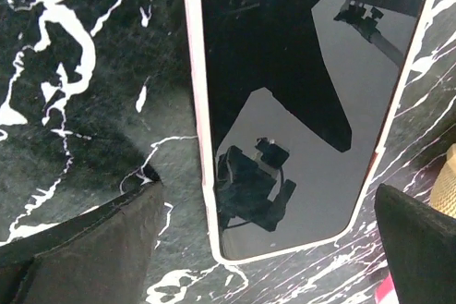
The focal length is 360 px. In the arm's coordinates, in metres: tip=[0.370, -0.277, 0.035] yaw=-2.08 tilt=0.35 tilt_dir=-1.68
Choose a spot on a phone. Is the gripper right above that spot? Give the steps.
Phone: pixel (305, 14)
Going straight down, the gripper lands at: (266, 189)
Offset right in the picture ≈ 0.011 m
Offset up in the picture ≈ 0.073 m
Picture right, in the arm's axes = (cos(yaw), sin(yaw)) = (cos(-2.08), sin(-2.08)) = (-0.487, -0.873)
Picture up, in the arm's axes = (-sin(yaw), cos(yaw)) = (0.873, -0.487)
Move = offset right × picture right + offset up × picture up = 0.011 × (-0.487, -0.873) + 0.073 × (0.873, -0.487) = (0.058, -0.045) m
Goal = tip + move = (0.370, -0.277) + (0.058, -0.045) = (0.428, -0.322) m
Distance to move = √(0.058² + (-0.045)²) = 0.073 m
Lined up (within 0.02 m)? 0.073 ≥ 0.02, so no
